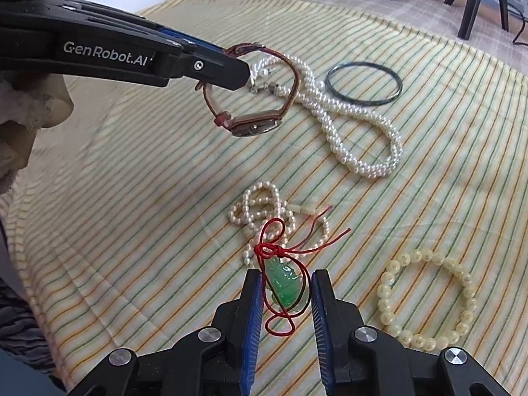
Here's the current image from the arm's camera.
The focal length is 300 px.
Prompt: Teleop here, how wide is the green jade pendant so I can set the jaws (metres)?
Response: 0.013 m

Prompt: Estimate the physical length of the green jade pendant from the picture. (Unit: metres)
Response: 0.021 m

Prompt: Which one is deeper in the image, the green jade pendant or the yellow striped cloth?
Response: the yellow striped cloth

